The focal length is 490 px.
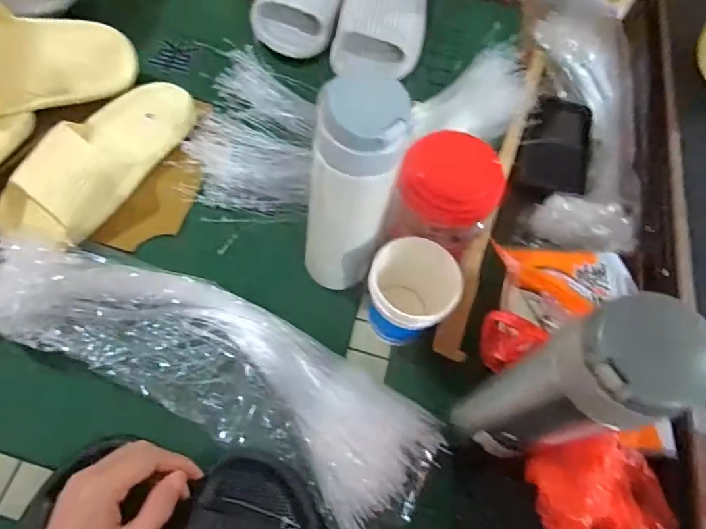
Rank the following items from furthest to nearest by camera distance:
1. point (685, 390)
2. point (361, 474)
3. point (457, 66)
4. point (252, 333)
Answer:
point (457, 66) > point (252, 333) > point (361, 474) > point (685, 390)

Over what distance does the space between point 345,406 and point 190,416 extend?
135mm

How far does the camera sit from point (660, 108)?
1.808 feet

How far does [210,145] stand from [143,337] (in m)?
0.23

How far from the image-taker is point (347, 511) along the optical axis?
0.39 metres

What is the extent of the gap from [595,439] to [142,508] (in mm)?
311

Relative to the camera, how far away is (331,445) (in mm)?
405

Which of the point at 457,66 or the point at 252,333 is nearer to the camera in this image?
the point at 252,333

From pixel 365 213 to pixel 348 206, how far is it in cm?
1.7

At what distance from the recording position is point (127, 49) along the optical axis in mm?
562

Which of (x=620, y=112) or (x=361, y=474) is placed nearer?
(x=361, y=474)

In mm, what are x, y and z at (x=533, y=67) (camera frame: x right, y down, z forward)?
(245, -270, 687)

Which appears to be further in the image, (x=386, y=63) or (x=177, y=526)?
(x=386, y=63)

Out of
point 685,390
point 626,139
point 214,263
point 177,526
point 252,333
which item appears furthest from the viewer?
point 626,139

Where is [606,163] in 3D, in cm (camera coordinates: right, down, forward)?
(30.0, -12.0, 60.4)

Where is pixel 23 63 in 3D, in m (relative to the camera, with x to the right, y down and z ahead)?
(-0.346, -0.211, 0.493)

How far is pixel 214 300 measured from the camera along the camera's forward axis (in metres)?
0.46

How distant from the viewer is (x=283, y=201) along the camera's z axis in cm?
53.1

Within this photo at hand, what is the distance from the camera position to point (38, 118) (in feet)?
1.76

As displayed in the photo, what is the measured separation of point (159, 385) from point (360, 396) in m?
0.18

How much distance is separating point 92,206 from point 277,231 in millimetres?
189

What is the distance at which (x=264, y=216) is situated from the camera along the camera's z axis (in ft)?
1.71

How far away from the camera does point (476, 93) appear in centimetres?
63.0
